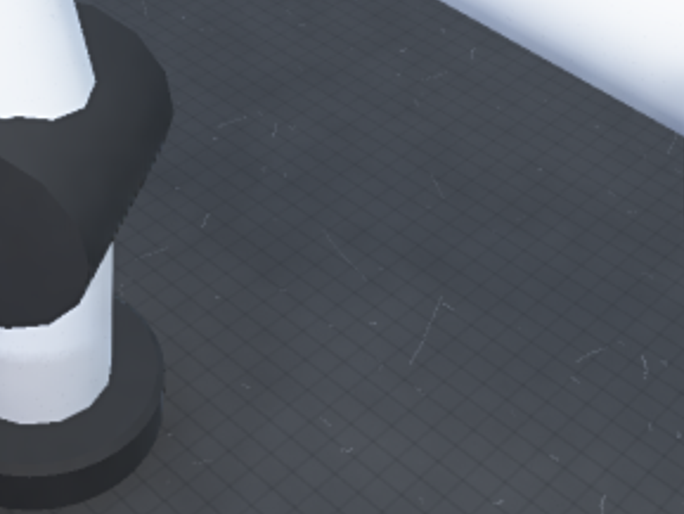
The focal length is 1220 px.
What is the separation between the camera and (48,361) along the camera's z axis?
0.552m

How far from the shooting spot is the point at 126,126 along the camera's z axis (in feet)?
1.643

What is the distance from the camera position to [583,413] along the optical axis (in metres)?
0.684

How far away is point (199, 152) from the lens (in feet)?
2.616

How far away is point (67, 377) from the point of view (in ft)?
1.857

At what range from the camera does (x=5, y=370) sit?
1.817ft
